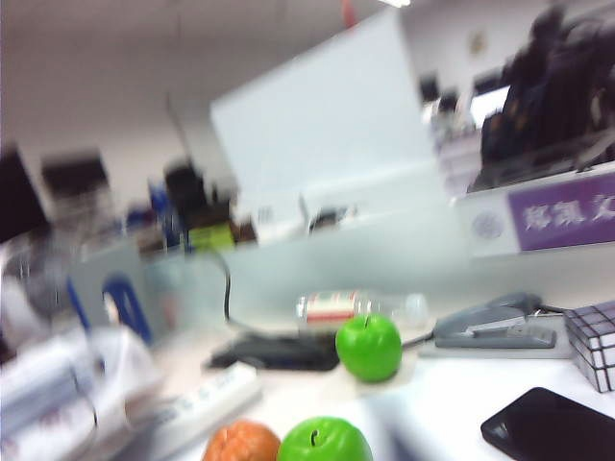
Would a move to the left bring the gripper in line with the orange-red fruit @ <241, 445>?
yes
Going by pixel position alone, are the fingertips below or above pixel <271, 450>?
above
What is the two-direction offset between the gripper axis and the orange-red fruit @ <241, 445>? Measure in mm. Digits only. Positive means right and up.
[-56, -274]
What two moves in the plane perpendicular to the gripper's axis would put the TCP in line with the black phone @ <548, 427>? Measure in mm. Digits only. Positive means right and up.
[201, -251]
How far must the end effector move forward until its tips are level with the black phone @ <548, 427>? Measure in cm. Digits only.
16.7
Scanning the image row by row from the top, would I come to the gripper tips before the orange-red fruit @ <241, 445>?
yes
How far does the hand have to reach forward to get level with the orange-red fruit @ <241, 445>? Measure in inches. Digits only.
6.4
